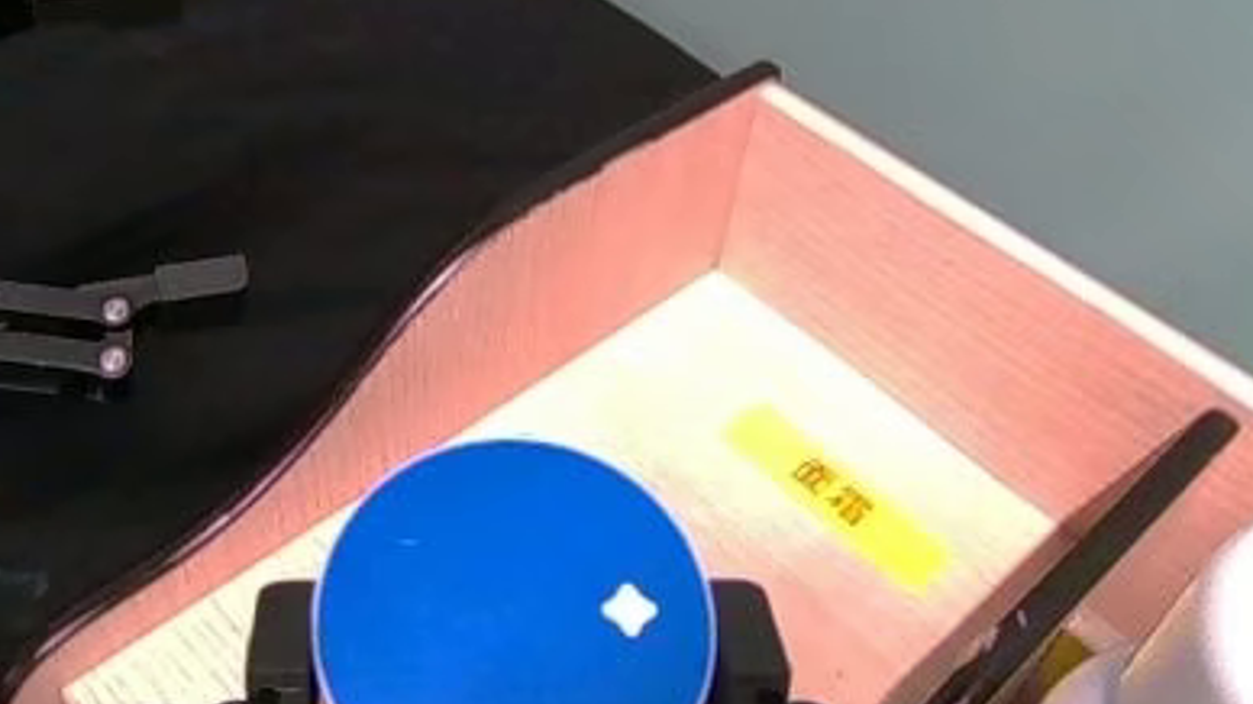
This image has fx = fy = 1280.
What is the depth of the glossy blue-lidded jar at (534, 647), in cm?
14.8
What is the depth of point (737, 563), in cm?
24.5
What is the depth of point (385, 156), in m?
0.459
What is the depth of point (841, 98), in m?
0.468
